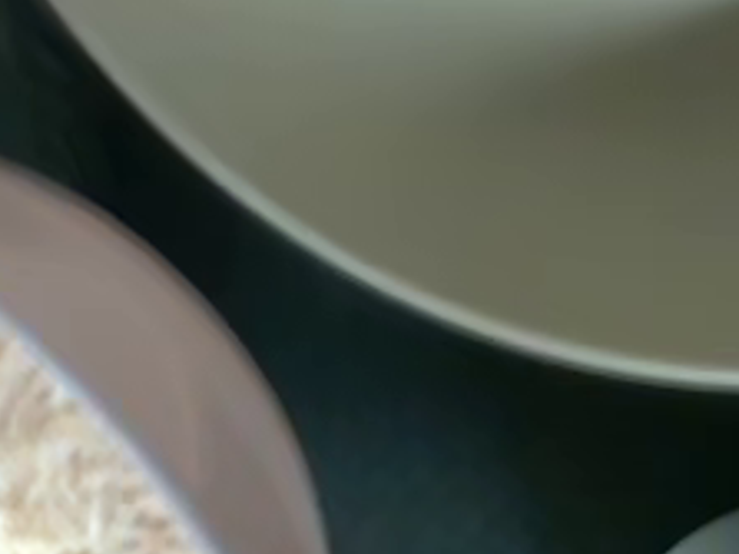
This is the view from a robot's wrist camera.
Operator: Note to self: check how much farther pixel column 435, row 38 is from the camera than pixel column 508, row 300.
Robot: approx. 29 millimeters
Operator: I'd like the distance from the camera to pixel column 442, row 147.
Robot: approx. 149 millimeters
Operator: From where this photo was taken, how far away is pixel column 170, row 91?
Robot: approx. 128 millimeters
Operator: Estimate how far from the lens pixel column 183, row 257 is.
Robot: approx. 176 millimeters
